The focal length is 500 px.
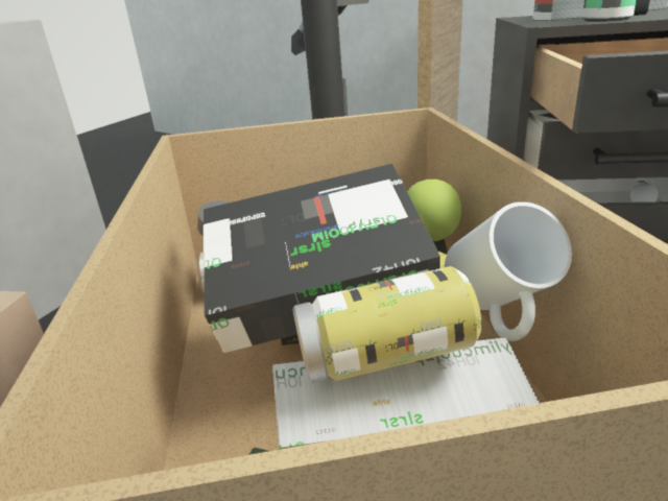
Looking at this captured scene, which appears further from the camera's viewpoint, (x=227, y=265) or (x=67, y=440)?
(x=227, y=265)

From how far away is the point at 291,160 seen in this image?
0.75 m

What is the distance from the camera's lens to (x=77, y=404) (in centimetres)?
30.0

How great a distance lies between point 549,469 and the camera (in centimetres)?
22.4

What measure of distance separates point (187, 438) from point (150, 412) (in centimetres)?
6.7

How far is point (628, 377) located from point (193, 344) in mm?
474

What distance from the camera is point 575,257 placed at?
0.42 metres

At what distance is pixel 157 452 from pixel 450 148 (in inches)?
19.89

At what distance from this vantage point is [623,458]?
0.752 feet

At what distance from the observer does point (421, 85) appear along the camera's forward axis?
2211 mm

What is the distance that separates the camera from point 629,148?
55.1cm

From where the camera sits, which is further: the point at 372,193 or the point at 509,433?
the point at 372,193

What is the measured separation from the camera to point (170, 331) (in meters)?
0.56

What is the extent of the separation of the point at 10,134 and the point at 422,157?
59.00 inches

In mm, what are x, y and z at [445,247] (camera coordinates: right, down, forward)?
(147, -3, 655)

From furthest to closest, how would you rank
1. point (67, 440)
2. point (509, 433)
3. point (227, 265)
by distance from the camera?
point (227, 265), point (67, 440), point (509, 433)

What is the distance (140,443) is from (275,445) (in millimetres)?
129

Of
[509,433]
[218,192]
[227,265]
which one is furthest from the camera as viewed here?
[218,192]

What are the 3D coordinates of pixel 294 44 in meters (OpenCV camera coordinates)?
(-0.088, -0.463, 1.114)

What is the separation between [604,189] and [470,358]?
0.48 meters

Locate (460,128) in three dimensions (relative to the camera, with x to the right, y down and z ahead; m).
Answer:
(0.162, -0.155, 0.632)

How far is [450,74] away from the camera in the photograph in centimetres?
251.6
